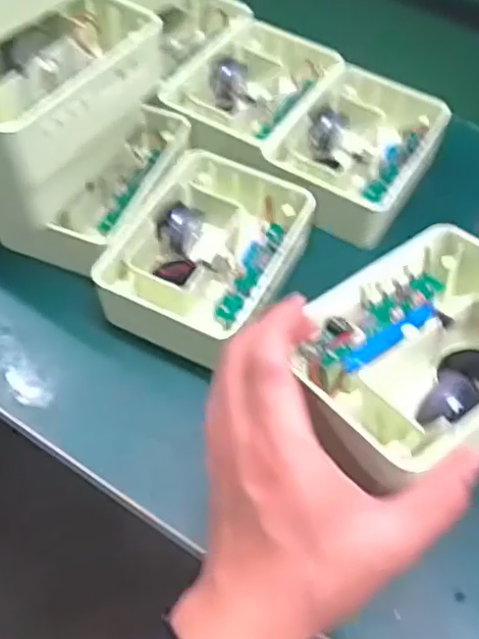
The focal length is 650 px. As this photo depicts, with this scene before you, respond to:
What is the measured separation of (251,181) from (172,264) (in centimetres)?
8.8

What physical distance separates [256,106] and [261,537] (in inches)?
14.88

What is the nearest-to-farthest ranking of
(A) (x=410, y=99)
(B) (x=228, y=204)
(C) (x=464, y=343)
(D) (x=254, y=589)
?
(D) (x=254, y=589), (C) (x=464, y=343), (B) (x=228, y=204), (A) (x=410, y=99)

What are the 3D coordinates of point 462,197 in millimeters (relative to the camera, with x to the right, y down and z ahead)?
(187, -103, 538)

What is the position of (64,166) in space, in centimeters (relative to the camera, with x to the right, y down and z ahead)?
(-11.2, -9.8, 41.8)

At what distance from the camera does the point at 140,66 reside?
0.428 m

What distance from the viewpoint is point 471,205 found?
53.4 centimetres

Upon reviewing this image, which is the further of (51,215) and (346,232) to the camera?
(346,232)

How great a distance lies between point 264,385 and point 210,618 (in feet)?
0.321

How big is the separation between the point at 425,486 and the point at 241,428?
0.270ft

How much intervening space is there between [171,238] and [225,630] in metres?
0.275

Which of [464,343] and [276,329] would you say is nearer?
[276,329]

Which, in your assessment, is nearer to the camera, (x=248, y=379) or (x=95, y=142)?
(x=248, y=379)

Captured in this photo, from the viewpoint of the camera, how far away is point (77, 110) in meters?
0.400

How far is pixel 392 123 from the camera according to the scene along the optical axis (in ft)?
1.794

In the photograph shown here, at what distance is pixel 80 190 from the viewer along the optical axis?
471 mm

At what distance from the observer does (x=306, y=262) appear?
0.513 m

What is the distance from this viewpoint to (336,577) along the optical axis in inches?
10.73

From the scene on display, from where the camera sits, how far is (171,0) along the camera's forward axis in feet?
1.926

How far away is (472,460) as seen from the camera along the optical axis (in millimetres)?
289

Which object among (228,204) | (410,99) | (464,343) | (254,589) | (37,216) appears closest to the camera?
(254,589)

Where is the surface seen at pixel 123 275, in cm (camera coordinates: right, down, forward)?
(-7.9, -3.0, 45.1)

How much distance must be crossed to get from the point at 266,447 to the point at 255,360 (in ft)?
0.129
